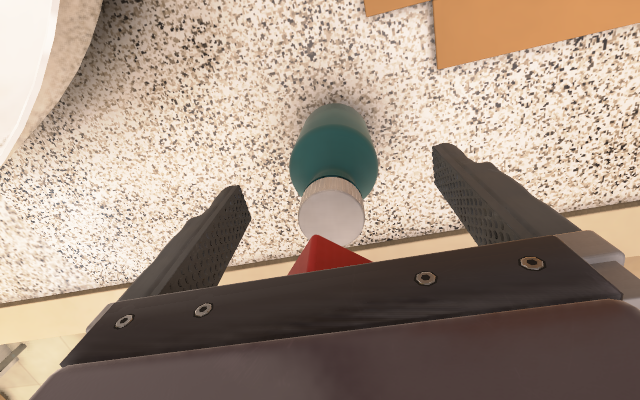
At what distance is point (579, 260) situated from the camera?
0.061 m

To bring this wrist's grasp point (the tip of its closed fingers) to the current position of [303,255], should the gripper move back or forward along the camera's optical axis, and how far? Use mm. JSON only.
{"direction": "back", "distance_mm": 81}

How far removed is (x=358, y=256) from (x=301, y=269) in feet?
0.072

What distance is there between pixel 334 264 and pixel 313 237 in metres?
0.013

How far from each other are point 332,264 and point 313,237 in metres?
0.013

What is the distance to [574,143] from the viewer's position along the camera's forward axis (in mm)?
285

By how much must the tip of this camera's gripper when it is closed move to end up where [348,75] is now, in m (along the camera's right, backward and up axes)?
(0.015, -0.085, 0.097)

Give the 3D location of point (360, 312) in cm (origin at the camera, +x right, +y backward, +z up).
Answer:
(0.8, -6.2, -2.2)

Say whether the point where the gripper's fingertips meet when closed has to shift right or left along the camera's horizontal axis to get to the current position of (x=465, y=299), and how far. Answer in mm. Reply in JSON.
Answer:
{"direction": "right", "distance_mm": 18}

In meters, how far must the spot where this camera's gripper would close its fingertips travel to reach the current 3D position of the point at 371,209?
0.147

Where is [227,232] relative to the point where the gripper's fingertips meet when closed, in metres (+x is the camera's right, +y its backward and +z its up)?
(-0.056, 0.026, -0.025)

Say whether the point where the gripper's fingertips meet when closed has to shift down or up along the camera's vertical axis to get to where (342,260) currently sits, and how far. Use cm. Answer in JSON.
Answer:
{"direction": "down", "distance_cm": 2.8}

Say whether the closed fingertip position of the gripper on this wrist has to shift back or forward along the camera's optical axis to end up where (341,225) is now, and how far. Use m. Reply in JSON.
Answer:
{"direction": "back", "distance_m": 0.035}

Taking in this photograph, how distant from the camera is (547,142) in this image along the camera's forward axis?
0.938 feet

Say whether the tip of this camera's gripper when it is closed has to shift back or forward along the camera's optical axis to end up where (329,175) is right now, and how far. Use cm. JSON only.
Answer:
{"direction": "back", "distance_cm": 2.6}

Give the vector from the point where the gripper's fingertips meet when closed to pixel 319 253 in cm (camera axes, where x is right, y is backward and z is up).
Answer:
(-0.9, 8.8, -2.5)

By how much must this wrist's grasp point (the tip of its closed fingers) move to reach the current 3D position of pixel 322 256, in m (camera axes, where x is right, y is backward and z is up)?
(-0.008, 0.088, -0.026)

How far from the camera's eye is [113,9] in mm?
258

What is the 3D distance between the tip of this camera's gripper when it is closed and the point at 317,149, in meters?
0.024

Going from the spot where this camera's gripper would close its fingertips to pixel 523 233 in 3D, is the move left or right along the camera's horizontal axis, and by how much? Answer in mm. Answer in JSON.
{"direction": "right", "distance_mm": 48}
